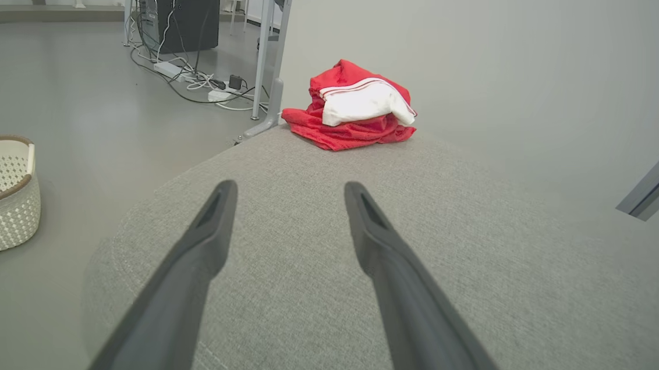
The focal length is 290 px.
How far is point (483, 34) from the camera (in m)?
0.649
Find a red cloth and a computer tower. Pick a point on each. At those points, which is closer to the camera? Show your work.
Red cloth: pixel (355, 134), depth ≈ 37.3 cm
Computer tower: pixel (190, 34), depth ≈ 175.1 cm
Compare the depths: 37.3 < 175.1
Answer: red cloth
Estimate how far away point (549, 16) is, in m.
0.573
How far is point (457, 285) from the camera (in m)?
0.221
